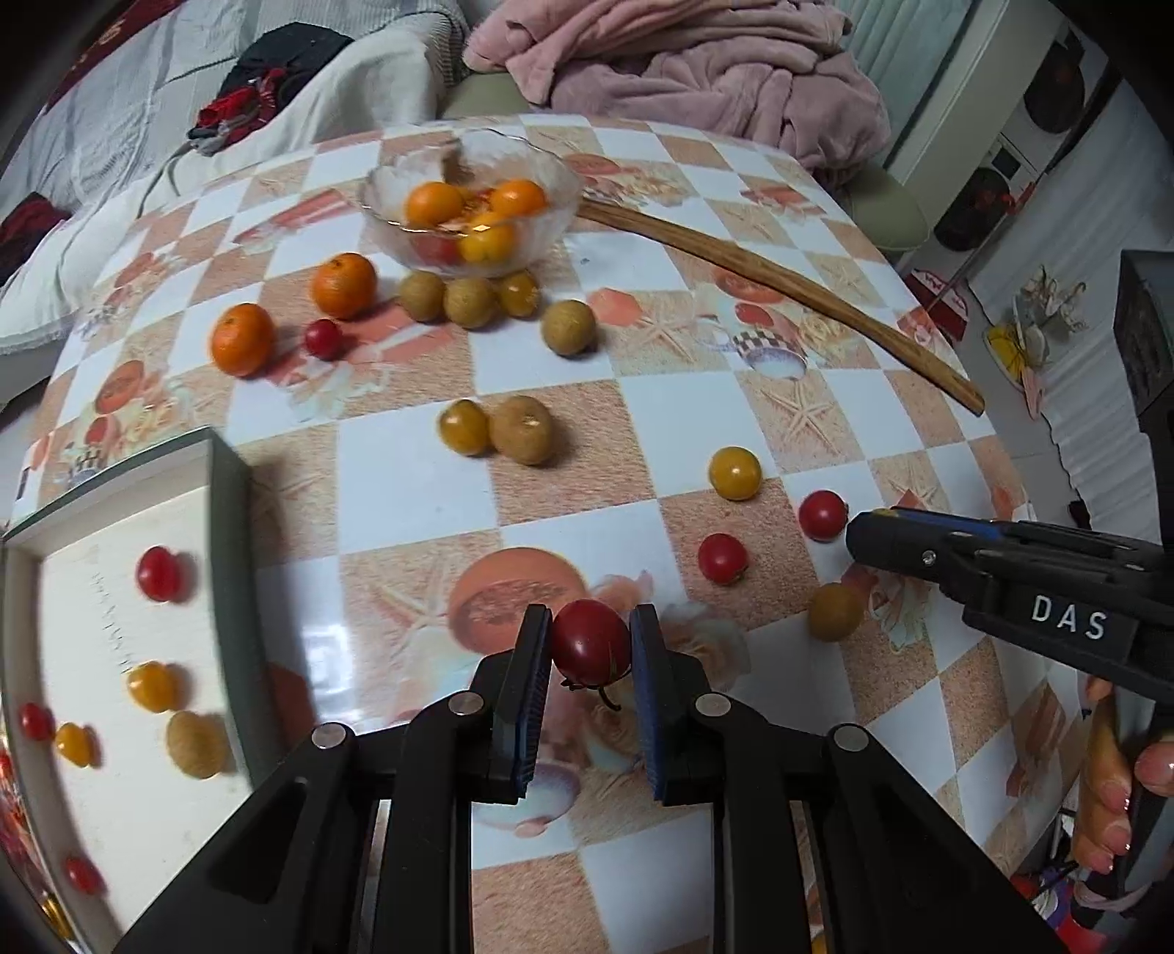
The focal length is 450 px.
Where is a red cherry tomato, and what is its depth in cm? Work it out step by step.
Location: (587, 646)
Edge pixels: (581, 689), (603, 602)
Apparent size = sqrt((603 - 581)^2 + (689 - 602)^2) = 90 px
Physical size: about 2.3 cm
Depth = focal length * physical size / apparent size = 450 * 2.3 / 90 = 11.5 cm
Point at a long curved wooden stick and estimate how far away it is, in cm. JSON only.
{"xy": [770, 278], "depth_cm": 26.2}
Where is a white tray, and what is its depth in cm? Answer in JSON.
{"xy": [227, 514], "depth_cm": 13.7}
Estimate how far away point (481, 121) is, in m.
0.308
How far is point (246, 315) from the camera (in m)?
0.162
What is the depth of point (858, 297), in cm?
29.2
